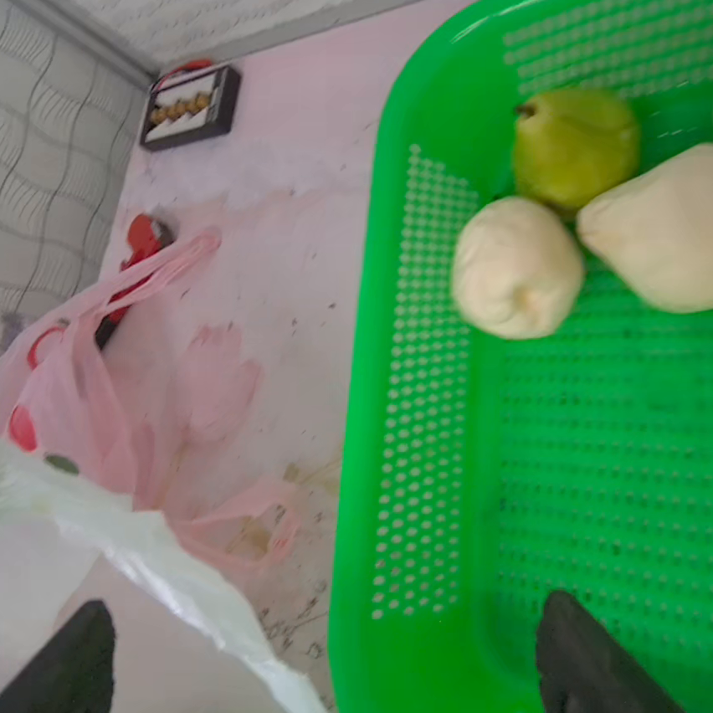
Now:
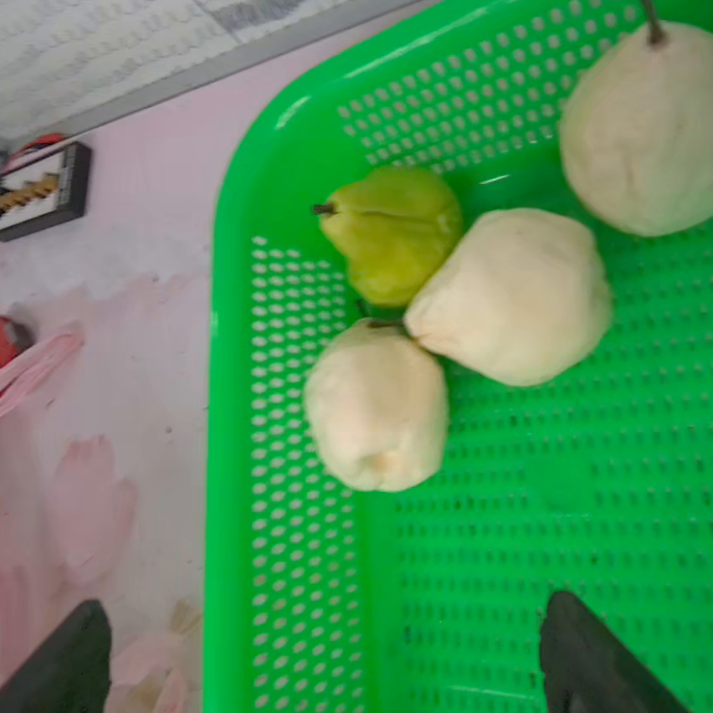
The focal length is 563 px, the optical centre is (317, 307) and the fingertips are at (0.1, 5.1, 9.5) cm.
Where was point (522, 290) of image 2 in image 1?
[702, 222]
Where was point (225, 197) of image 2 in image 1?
[391, 104]
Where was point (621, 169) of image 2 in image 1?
out of view
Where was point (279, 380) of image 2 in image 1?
[419, 273]
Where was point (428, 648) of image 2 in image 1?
[521, 517]
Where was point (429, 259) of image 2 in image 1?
[610, 172]
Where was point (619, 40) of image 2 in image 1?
out of view
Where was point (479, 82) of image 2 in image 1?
[642, 20]
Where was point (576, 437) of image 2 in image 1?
[686, 352]
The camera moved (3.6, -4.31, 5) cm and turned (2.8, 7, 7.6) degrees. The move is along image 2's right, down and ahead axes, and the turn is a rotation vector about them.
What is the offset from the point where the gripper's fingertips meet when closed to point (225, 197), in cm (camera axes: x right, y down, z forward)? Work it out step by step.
Same point in image 1: (391, 104)
Lens distortion: small
With the camera's turn undone = (391, 104) rotated by (-2.8, -7, -7.6) degrees = (296, 132)
Disparity in x = 296 − 225 = 71 px
Pixels from centre = 296 − 317 = -21 px
Depth = (focal length × move right − pixels from centre × move ahead) ÷ disparity = (563 × 3.6 − (-21) × 5) ÷ 71 = (2026.8 − (-105)) ÷ 71 = 2131.8 ÷ 71 = 30.0 cm
Right of the camera ≈ -4.9 cm
Down from the camera ≈ -5.5 cm
From the fingertips = (right, down, depth) − fingertips = (-4.9, -5.5, 30.0) − (0.1, 5.1, 9.5) = (-5.0, -10.6, 20.5) cm
Would closing now pinch that exact spot? no
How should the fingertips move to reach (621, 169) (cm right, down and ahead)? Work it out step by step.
Same point in image 1: out of view, so can't triangulate
Depth ≈ 21.5 cm
Right of the camera ≈ 11.6 cm
Down from the camera ≈ -4.9 cm
From the fingertips = (right, down, depth) − fingertips = (11.6, -4.9, 21.5) − (0.1, 5.1, 9.5) = (11.5, -10.0, 12.0) cm
Would closing now pinch that exact spot? no
